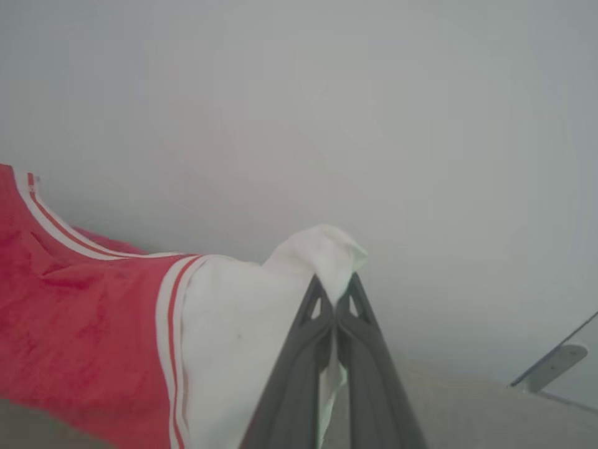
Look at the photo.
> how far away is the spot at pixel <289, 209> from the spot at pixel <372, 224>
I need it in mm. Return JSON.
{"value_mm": 108}
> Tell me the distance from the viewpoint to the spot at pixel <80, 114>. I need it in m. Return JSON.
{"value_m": 0.383}
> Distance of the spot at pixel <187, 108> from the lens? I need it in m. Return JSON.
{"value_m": 0.349}
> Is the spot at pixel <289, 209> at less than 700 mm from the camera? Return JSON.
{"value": true}
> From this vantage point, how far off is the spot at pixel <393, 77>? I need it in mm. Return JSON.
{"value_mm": 280}
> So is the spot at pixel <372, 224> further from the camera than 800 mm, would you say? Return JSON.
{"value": false}
